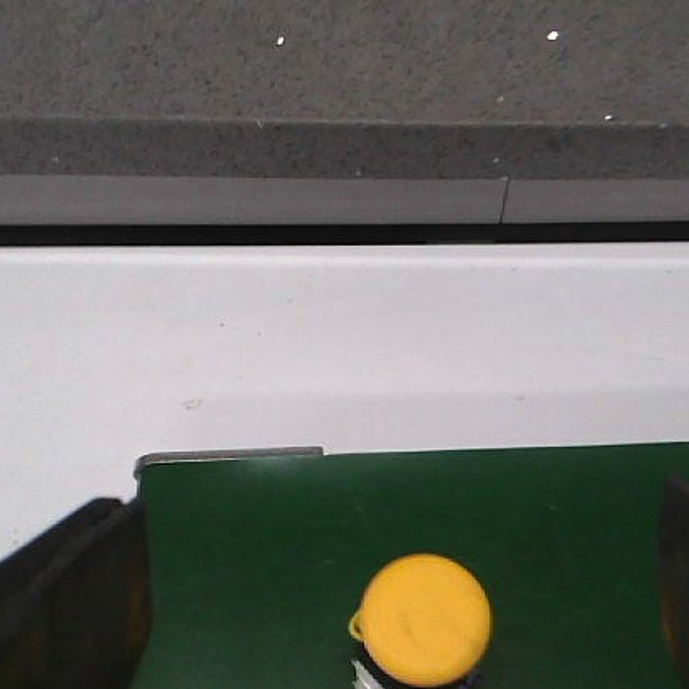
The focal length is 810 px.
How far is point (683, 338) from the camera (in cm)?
47.4
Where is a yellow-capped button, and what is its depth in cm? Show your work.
Location: (424, 618)
Endpoints: (377, 573), (472, 667)
Size in pixels = sqrt((472 - 377)**2 + (667 - 573)**2) = 134 px
True size ~ 4.1 cm
Distance = focal length * true size / size in pixels = 810 * 4.1 / 134 = 24.8 cm
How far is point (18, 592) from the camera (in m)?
0.081
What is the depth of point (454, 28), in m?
0.481
